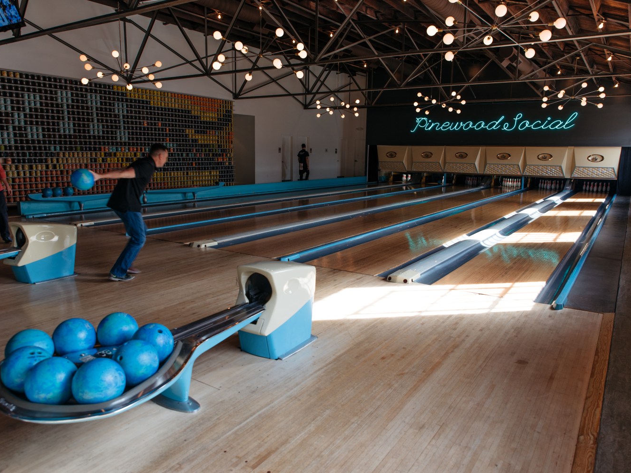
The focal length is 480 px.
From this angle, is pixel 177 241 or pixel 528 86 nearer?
pixel 177 241

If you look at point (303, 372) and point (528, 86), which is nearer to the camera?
point (303, 372)

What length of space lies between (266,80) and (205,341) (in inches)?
499

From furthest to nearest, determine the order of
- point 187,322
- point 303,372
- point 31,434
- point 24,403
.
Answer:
1. point 187,322
2. point 303,372
3. point 31,434
4. point 24,403

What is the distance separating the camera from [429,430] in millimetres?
2045

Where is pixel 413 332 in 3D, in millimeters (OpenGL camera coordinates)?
(643, -626, -3167)

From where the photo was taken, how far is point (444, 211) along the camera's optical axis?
30.7 feet

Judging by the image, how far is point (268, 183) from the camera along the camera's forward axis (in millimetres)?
12527

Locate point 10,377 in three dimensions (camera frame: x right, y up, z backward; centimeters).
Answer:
(-110, -51, -174)

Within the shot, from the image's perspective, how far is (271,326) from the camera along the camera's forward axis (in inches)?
104

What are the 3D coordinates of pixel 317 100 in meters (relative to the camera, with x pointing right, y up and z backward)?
(0.06, 4.38, -15.56)

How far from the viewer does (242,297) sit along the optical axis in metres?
2.69

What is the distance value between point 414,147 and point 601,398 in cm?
1376

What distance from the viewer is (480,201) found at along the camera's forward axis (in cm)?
1132

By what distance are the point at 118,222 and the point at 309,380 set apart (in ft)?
18.8

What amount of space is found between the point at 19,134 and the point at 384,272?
24.0 feet

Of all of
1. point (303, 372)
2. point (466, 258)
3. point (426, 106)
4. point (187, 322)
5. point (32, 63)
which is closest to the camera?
point (303, 372)

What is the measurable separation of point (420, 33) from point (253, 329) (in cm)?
910

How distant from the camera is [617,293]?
4096 millimetres

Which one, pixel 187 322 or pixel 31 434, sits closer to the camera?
pixel 31 434

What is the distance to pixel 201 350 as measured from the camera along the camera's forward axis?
7.21 ft

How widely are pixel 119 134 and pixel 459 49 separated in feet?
23.1

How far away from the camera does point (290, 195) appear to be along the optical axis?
11.7 metres
